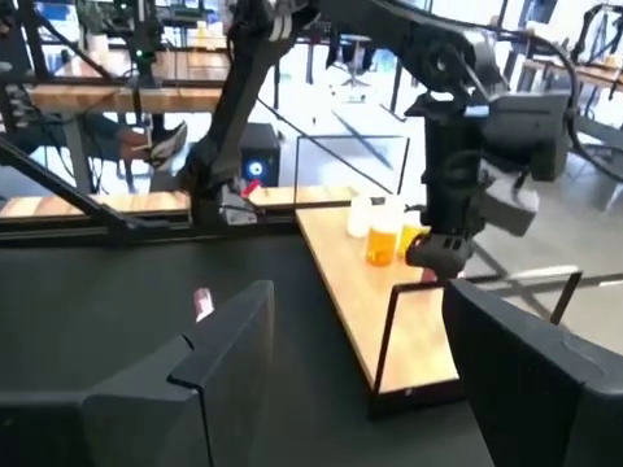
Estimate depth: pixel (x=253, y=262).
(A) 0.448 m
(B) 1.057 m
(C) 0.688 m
C
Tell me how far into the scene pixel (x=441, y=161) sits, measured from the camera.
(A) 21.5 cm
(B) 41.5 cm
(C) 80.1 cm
B
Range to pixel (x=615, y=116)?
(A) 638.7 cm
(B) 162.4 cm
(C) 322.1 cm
C
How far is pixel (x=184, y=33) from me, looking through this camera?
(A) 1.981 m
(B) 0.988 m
A
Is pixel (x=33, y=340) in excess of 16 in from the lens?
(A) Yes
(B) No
A
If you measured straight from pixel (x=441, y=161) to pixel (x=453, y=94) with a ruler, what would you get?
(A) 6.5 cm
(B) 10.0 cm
A
